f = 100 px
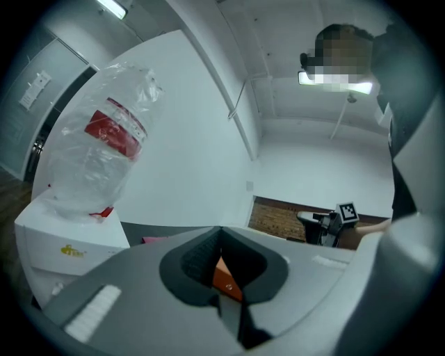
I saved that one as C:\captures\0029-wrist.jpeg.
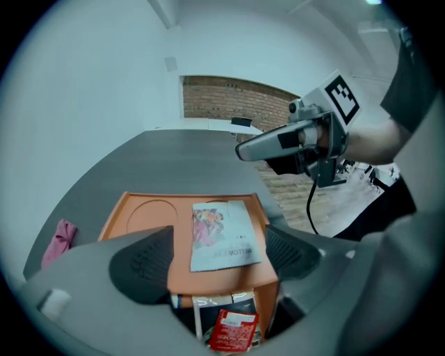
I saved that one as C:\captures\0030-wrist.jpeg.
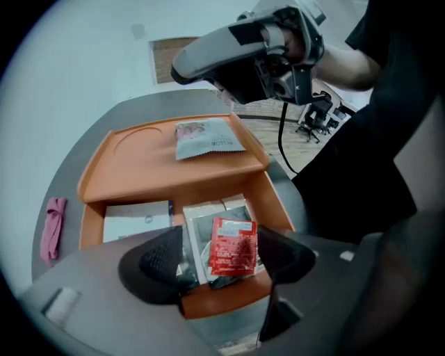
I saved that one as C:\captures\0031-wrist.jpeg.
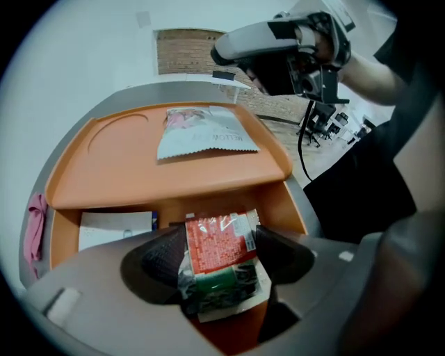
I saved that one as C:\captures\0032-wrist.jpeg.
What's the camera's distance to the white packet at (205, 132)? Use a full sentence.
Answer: The white packet at (205, 132) is at a depth of 8.3 centimetres.
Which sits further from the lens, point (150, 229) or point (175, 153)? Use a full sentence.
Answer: Between point (175, 153) and point (150, 229), the more distant from the lens is point (150, 229).
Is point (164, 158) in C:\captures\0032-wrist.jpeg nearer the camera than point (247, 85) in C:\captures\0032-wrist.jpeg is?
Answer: Yes.
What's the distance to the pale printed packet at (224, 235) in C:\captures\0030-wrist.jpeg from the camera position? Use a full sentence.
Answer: From the lens, the pale printed packet at (224, 235) in C:\captures\0030-wrist.jpeg is about 11.9 centimetres away.
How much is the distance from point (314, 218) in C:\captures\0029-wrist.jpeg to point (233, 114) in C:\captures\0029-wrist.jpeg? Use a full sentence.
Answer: Point (233, 114) in C:\captures\0029-wrist.jpeg lies at a distance from point (314, 218) in C:\captures\0029-wrist.jpeg of about 119.5 centimetres.
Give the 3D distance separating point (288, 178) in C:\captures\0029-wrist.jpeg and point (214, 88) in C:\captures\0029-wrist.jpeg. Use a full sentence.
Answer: The actual distance between point (288, 178) in C:\captures\0029-wrist.jpeg and point (214, 88) in C:\captures\0029-wrist.jpeg is close to 175.5 centimetres.
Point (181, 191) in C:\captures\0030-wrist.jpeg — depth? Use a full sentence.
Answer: From the lens, point (181, 191) in C:\captures\0030-wrist.jpeg is about 27.9 centimetres away.
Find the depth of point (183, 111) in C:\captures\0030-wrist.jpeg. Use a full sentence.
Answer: The range from the camera to point (183, 111) in C:\captures\0030-wrist.jpeg is 136.9 centimetres.
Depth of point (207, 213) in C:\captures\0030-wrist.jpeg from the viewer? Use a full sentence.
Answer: Point (207, 213) in C:\captures\0030-wrist.jpeg sits 14.3 centimetres from the camera.
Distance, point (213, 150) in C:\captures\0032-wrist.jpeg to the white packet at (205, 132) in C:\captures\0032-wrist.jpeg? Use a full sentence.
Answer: The real-world distance between point (213, 150) in C:\captures\0032-wrist.jpeg and the white packet at (205, 132) in C:\captures\0032-wrist.jpeg is approximately 1.7 centimetres.
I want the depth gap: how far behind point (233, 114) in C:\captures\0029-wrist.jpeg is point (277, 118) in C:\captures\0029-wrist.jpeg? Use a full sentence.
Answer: Relative to the camera, point (277, 118) in C:\captures\0029-wrist.jpeg is deeper than point (233, 114) in C:\captures\0029-wrist.jpeg by 70.6 centimetres.
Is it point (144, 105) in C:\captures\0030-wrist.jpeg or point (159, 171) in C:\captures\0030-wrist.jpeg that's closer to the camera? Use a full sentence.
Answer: Weighing point (144, 105) in C:\captures\0030-wrist.jpeg against point (159, 171) in C:\captures\0030-wrist.jpeg for camera distance, the nearer is point (159, 171) in C:\captures\0030-wrist.jpeg.
